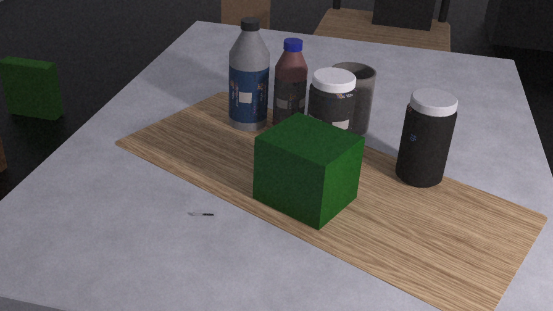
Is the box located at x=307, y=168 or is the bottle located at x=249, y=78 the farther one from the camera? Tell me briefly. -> The bottle, by depth.
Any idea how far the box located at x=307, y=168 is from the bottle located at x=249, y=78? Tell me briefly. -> Close to 0.252 m.
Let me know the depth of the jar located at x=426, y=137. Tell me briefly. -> Estimated at 0.796 m.
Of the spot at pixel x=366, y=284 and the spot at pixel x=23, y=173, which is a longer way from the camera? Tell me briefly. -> The spot at pixel x=23, y=173 is more distant.
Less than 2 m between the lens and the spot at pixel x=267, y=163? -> yep
